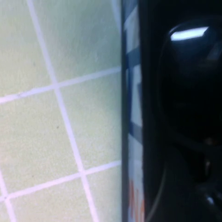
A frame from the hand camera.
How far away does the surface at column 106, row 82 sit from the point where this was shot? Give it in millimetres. About 147 millimetres.
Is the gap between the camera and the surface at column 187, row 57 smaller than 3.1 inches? no
